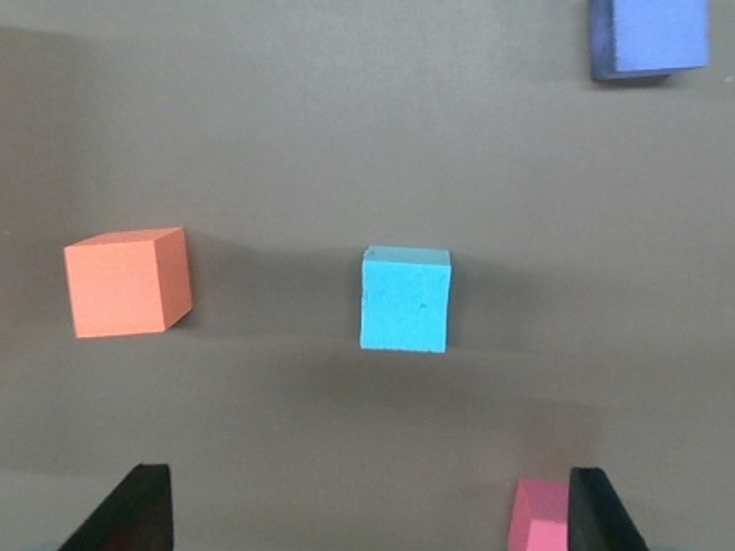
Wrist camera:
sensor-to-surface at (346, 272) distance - 0.508 meters
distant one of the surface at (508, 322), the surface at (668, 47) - the surface at (508, 322)
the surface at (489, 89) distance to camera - 0.470 meters
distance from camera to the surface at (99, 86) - 0.490 meters
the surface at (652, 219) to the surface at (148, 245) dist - 0.356 meters
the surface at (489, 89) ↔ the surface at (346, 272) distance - 0.170 meters
